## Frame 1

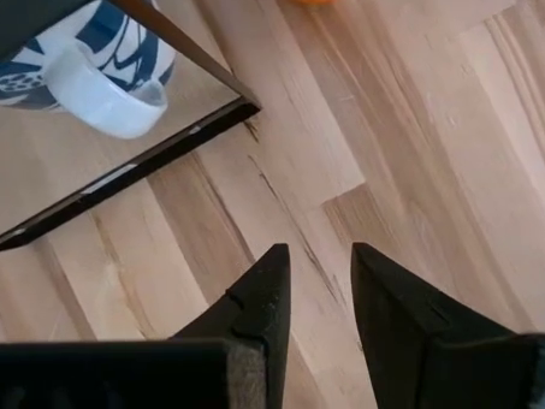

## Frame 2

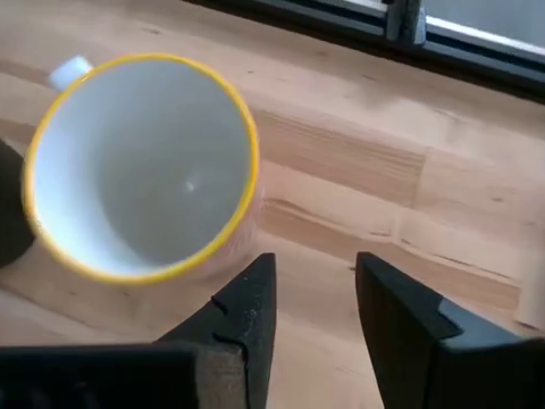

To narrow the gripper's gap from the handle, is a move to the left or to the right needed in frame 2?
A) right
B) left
B
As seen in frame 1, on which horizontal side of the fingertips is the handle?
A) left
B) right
A
